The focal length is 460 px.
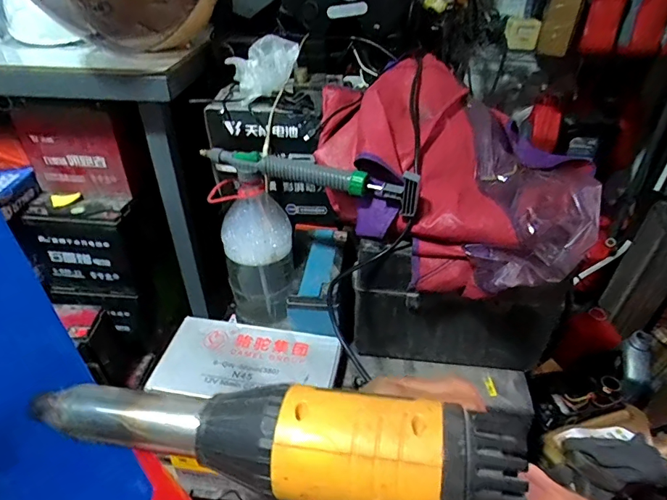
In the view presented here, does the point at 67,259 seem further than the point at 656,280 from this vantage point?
No

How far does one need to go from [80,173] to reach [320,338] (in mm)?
542

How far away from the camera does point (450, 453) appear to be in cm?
21.1

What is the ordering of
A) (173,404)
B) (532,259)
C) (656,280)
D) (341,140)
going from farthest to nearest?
(656,280) → (341,140) → (532,259) → (173,404)

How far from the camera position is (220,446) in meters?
0.233

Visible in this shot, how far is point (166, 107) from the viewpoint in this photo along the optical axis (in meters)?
0.745

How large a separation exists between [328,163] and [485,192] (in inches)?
8.49

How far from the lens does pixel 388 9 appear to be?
30.29 inches

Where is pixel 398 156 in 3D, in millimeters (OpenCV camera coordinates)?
(82, -118, 580)

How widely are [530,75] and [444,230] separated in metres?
0.850

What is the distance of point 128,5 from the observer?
654 mm

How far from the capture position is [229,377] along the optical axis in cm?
62.6

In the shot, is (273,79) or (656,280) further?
(656,280)

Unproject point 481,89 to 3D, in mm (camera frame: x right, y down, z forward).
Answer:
(416, -450, 1280)

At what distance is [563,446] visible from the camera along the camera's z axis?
734 mm

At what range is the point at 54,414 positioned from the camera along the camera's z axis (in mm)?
261

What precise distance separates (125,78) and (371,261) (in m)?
0.456

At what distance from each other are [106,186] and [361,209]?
1.700 feet

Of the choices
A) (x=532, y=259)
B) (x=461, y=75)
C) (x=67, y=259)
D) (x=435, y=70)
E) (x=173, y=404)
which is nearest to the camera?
(x=173, y=404)

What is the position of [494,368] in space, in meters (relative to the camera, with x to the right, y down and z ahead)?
(0.242, 0.178, 0.684)

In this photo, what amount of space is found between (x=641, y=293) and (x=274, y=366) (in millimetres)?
971

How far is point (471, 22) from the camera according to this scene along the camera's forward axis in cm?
102.4

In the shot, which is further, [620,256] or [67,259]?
[620,256]
